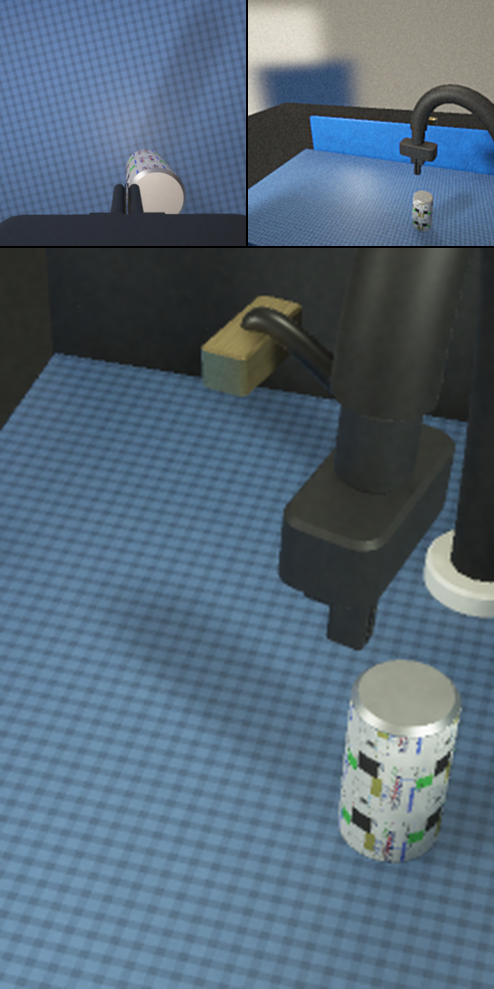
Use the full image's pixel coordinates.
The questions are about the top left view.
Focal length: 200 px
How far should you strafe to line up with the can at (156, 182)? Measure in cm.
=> right 3.2
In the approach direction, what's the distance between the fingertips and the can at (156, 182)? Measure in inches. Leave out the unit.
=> 2.3
